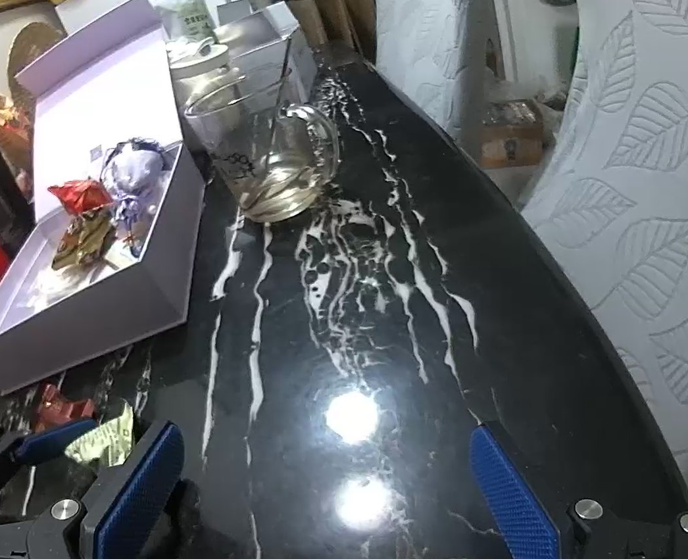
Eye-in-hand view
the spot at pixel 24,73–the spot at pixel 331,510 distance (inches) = 25
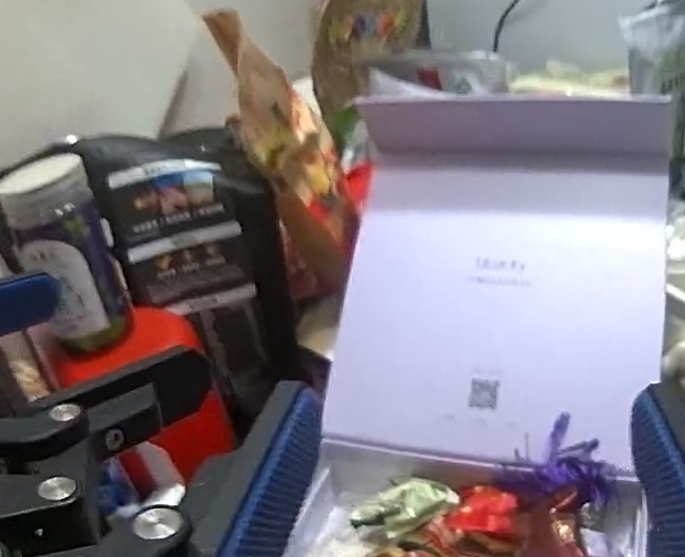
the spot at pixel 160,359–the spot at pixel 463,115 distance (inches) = 14
